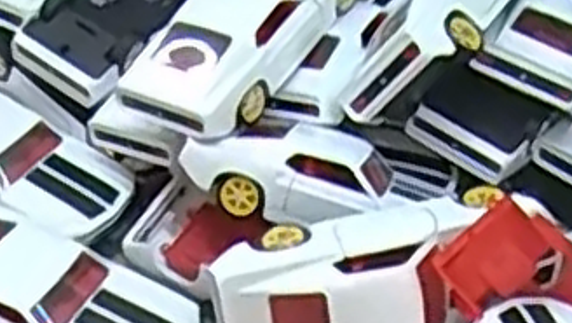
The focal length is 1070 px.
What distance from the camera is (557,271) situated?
0.413m

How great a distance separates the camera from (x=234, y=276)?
0.384 meters

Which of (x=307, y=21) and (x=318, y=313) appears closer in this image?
(x=318, y=313)

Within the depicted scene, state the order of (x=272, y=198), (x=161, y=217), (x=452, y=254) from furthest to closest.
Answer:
1. (x=161, y=217)
2. (x=272, y=198)
3. (x=452, y=254)

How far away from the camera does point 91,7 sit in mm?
520

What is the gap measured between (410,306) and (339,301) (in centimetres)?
2.7

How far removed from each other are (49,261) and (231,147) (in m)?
0.095

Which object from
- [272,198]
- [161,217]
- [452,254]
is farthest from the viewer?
[161,217]

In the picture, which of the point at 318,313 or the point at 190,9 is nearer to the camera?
the point at 318,313

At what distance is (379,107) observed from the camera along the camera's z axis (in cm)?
44.7

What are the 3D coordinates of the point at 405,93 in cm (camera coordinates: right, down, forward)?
(5.0, -2.8, 45.1)

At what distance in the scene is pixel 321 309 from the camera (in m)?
0.386

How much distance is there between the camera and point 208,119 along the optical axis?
1.413 feet

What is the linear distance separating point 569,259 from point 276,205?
11.5 cm

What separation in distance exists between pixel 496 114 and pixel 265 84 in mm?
103

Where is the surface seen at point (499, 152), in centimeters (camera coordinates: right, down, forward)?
(9.2, -0.4, 46.5)

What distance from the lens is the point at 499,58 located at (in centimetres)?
46.6

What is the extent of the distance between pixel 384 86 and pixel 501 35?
6.8cm

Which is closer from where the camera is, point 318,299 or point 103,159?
point 318,299

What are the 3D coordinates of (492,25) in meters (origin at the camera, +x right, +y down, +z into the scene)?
(0.089, -0.059, 0.464)

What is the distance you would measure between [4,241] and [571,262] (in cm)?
23.3

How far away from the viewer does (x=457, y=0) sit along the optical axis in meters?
0.448

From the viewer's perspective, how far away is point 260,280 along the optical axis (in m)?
0.384
